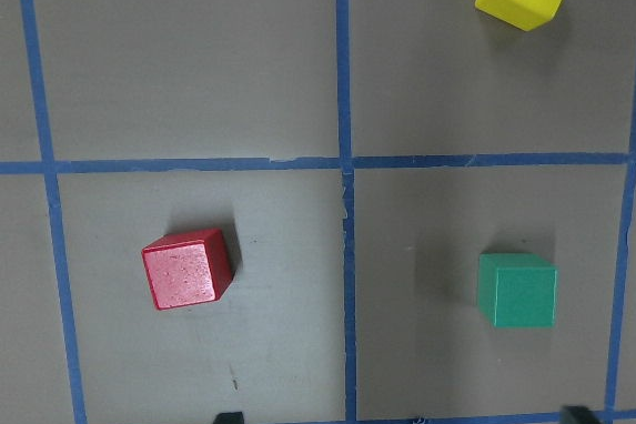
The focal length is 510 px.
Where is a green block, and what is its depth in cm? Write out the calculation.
Location: (516, 281)
Opposite edges: (478, 290), (555, 290)
Apparent span = 555 - 478 = 77 px
True span ~ 6.2 cm
Distance from the camera = focal length * true span / apparent span = 510 * 6.2 / 77 = 41.1 cm
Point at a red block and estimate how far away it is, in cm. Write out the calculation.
Location: (189, 270)
Opposite edges: (148, 275), (227, 261)
Apparent span = sqrt((227 - 148)**2 + (275 - 261)**2) = 80 px
True span ~ 6.4 cm
Distance from the camera = focal length * true span / apparent span = 510 * 6.4 / 80 = 40.8 cm
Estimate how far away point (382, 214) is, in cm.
43.5
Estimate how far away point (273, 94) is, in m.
0.412
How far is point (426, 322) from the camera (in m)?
0.456
